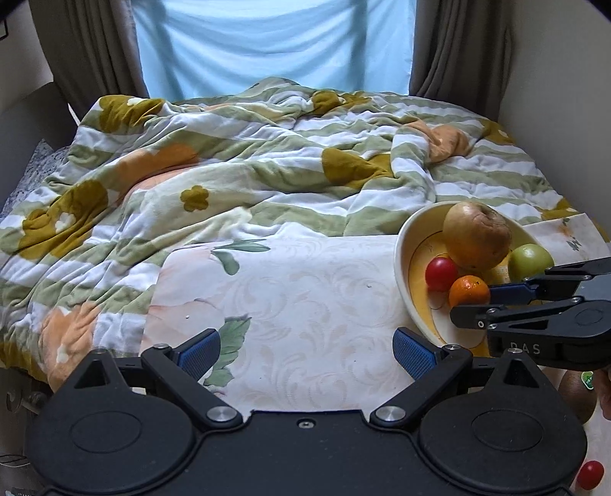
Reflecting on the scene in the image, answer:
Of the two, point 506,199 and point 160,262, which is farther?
point 506,199

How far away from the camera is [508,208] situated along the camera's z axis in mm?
529

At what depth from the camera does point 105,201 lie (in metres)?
0.637

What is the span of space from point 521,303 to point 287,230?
16.42 inches

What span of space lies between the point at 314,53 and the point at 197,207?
1.006 metres

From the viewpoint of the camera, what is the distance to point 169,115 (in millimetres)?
690

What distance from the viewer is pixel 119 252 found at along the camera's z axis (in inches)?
21.19

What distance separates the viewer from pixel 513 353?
0.257 ft

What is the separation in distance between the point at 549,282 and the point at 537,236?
20.5cm

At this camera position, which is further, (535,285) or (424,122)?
(424,122)

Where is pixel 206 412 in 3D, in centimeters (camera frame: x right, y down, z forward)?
(-2.4, 4.0, 5.8)

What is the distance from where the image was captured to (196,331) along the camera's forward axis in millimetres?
229

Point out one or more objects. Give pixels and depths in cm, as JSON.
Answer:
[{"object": "bedsheet", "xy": [306, 290], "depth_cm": 25.4}]

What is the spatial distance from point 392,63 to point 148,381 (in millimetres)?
1508

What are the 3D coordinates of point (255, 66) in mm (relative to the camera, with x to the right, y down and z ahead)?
(-233, -854, 1125)

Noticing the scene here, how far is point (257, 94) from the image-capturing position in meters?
0.955

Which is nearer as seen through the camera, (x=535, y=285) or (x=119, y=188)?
(x=535, y=285)

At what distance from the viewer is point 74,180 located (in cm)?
64.0
